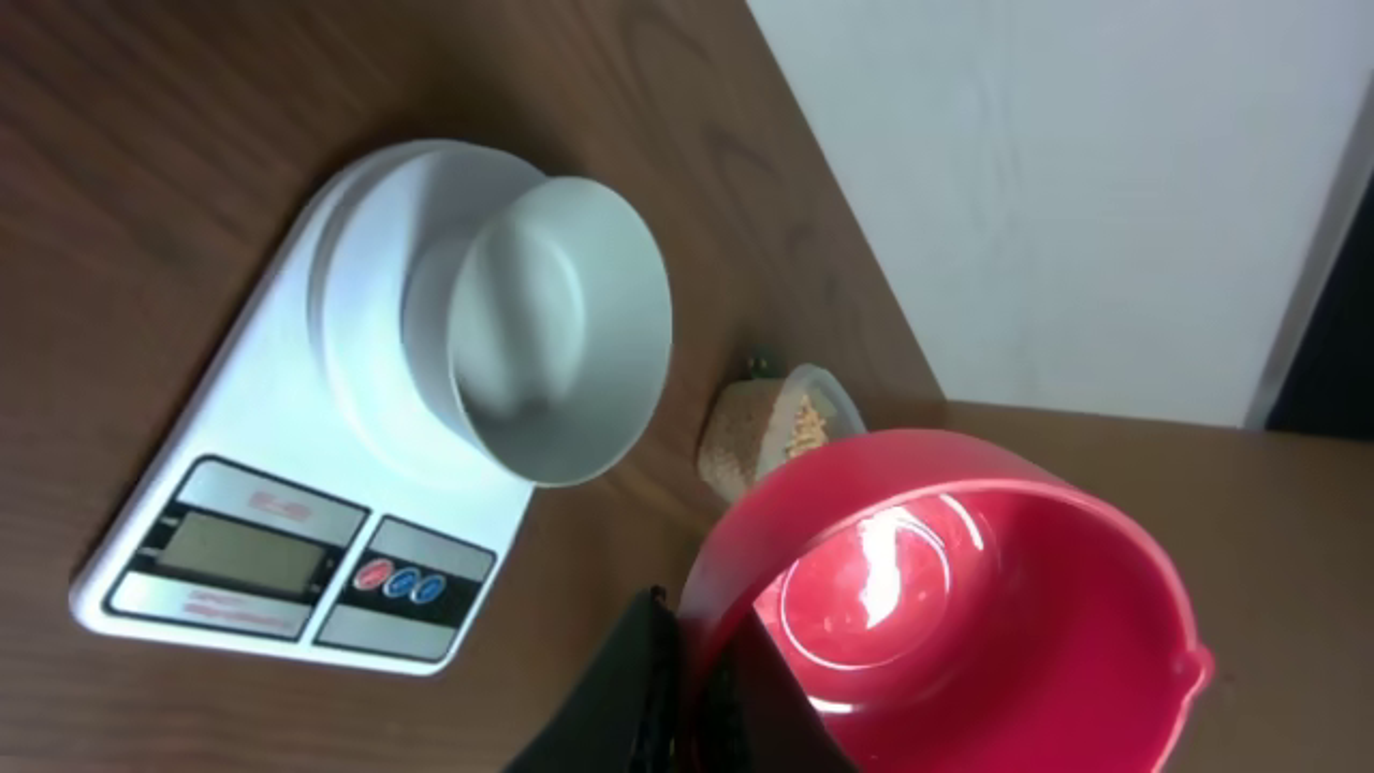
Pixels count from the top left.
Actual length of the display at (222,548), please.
About 49 mm
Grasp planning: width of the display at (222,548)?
About 19 mm
